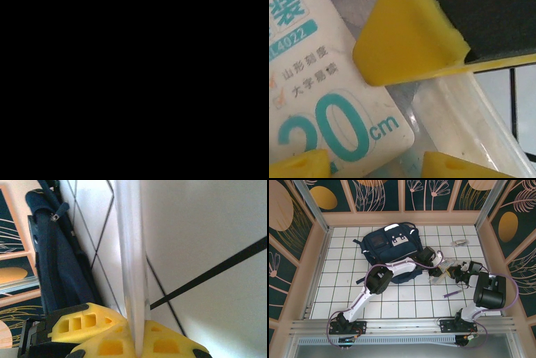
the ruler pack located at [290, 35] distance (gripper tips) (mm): 55
